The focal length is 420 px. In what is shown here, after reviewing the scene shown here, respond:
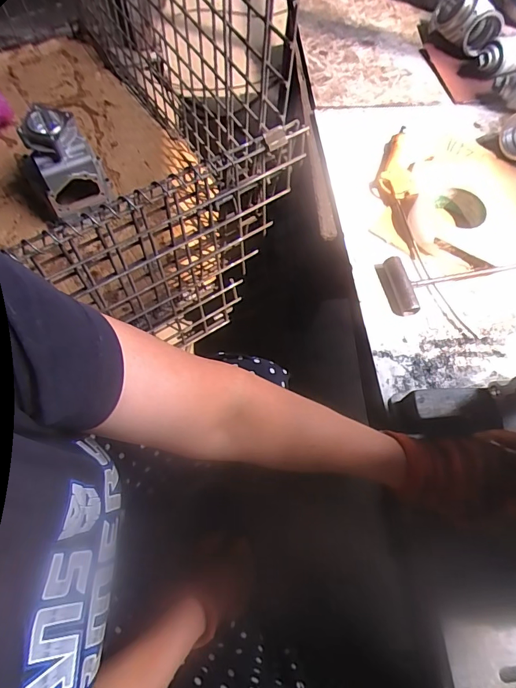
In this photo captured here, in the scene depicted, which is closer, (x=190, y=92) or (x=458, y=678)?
(x=458, y=678)

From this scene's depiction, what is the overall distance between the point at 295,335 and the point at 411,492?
66.6 centimetres

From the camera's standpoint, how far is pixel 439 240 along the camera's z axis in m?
0.58

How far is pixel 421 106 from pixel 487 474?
660 millimetres

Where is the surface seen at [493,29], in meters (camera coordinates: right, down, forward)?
(0.463, -0.619, 0.821)

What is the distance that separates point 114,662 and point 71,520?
0.24 meters

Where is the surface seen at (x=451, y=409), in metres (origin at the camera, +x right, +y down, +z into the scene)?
(0.204, 0.069, 0.441)

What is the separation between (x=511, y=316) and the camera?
578 millimetres

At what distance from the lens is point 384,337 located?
21.90 inches

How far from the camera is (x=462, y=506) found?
398mm

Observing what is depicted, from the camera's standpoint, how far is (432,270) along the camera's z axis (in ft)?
2.00

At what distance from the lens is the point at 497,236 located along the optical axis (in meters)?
0.61

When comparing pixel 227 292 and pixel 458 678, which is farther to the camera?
pixel 227 292

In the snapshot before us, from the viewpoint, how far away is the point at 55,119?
32.69 inches

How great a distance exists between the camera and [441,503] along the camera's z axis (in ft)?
1.33

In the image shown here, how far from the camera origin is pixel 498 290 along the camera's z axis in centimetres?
59.6

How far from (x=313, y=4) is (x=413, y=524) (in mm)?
984

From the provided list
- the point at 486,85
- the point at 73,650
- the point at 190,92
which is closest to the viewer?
the point at 73,650

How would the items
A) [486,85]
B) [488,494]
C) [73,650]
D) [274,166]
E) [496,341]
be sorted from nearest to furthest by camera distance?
[73,650] < [488,494] < [496,341] < [274,166] < [486,85]

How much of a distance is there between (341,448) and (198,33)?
71.7cm

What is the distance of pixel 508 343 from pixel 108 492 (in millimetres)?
529

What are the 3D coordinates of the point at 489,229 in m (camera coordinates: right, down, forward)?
(0.336, -0.166, 0.607)
